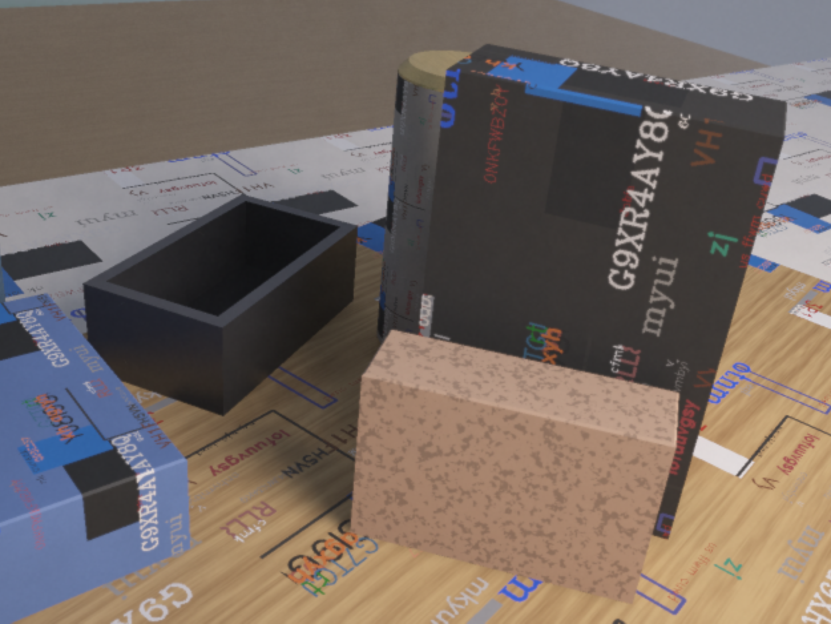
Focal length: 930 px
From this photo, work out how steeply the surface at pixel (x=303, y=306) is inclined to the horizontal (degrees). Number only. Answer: 90
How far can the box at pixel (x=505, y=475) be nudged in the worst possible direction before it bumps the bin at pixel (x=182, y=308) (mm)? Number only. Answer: 72
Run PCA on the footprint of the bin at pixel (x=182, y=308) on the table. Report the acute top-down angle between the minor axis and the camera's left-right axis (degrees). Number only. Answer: 21
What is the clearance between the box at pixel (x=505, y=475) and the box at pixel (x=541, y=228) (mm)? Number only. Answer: 6
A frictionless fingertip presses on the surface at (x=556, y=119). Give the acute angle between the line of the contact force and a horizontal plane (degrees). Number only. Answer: 0
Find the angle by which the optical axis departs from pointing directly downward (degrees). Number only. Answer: 61
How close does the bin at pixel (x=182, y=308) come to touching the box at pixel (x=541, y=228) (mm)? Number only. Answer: 74
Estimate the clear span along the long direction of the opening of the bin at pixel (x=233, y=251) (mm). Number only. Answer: 103
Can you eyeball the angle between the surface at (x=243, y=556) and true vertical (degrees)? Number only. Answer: 90
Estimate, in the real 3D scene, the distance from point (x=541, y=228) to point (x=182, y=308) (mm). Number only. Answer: 152
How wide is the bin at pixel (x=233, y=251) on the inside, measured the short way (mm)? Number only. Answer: 53
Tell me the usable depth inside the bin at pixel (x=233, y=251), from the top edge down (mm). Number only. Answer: 36
